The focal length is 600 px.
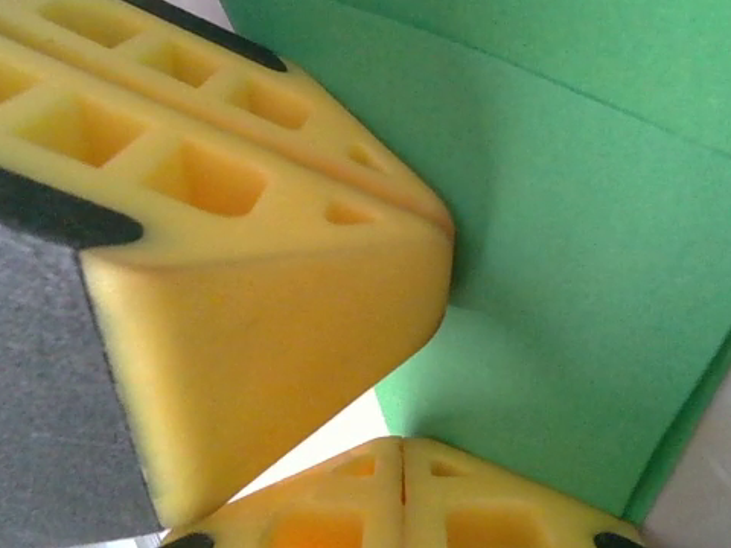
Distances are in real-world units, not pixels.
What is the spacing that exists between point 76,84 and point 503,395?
0.060 meters

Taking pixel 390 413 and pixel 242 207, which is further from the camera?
pixel 390 413

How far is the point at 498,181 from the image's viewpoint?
0.069 m

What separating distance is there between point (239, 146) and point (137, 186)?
0.046ft

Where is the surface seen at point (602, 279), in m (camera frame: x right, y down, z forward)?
(0.025, 0.001, 0.062)

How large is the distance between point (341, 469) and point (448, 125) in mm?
47

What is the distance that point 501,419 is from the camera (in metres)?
0.078

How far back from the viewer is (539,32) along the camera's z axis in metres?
0.060

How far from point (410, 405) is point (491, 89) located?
0.161ft

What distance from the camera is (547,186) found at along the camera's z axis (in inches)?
2.52

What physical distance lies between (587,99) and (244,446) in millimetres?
49

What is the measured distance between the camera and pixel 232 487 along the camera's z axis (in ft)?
0.212

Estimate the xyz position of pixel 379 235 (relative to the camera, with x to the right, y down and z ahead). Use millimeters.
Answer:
(2, -4, 62)

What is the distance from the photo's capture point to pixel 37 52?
0.066 meters

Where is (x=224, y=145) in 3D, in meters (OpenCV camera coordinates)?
(-0.015, -0.014, 0.063)

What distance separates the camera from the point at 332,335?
63mm

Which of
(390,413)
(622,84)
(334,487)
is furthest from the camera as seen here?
(390,413)

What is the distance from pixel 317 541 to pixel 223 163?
46 millimetres

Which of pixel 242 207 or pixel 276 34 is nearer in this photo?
pixel 242 207

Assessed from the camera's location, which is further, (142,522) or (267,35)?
(267,35)

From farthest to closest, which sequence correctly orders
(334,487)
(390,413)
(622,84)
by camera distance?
(390,413) > (334,487) > (622,84)

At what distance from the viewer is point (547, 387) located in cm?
7.1

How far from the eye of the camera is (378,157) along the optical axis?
77mm
